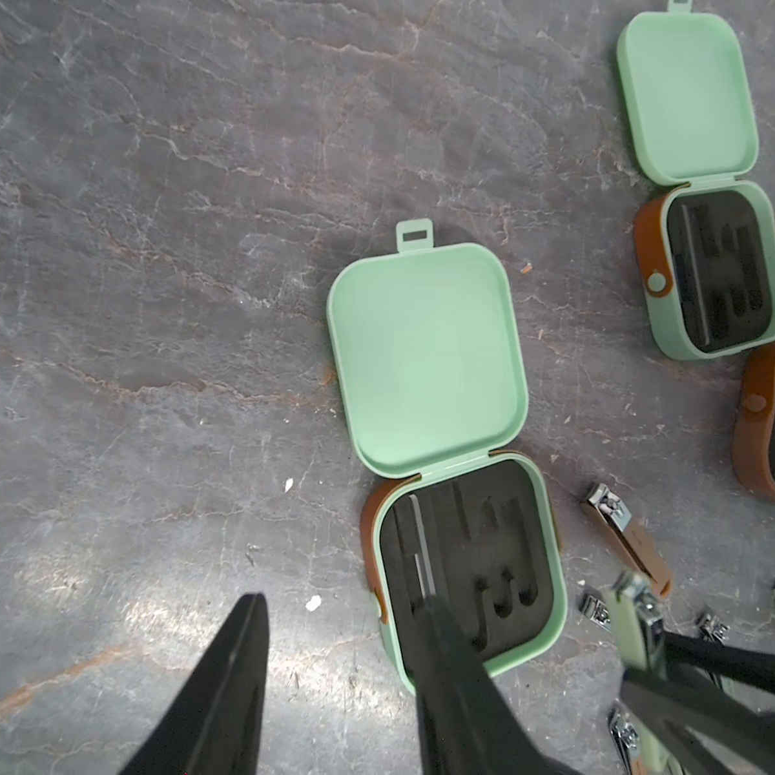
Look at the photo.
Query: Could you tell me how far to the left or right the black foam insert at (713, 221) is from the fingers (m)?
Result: right 0.260 meters
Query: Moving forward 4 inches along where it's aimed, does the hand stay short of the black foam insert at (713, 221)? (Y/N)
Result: Y
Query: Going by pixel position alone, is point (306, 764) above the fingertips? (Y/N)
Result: N
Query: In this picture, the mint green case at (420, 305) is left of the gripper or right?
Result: right
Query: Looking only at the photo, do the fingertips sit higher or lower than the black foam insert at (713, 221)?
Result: lower
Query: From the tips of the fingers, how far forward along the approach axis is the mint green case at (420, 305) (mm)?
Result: 160 millimeters
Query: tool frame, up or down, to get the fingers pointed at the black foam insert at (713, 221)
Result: up
